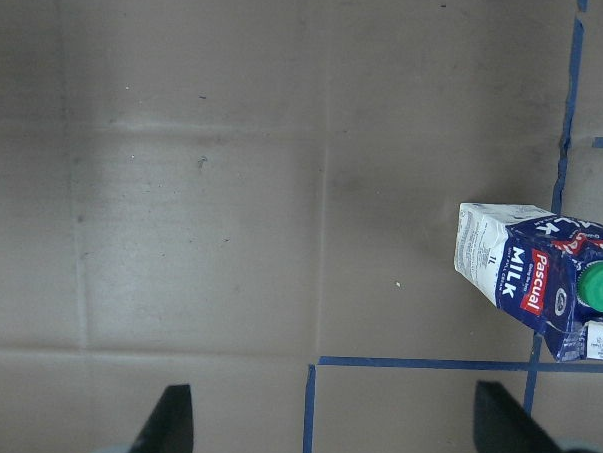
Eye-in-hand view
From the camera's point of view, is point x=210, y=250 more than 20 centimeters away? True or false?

True

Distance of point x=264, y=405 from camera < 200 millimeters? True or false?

False

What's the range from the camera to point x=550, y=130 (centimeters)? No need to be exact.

45 centimeters

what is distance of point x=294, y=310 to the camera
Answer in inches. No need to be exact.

19 inches

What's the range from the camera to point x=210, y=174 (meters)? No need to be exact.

0.46 meters

